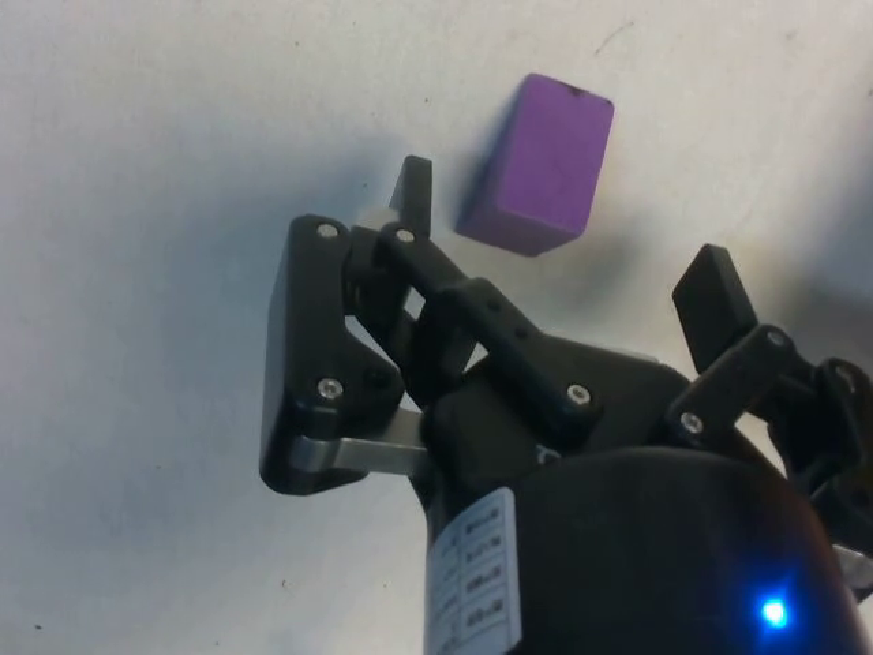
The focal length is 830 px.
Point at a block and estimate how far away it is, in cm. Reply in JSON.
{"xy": [535, 164], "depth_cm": 24.0}
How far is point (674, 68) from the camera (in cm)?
24.4
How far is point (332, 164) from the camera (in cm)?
26.1
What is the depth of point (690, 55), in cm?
24.1
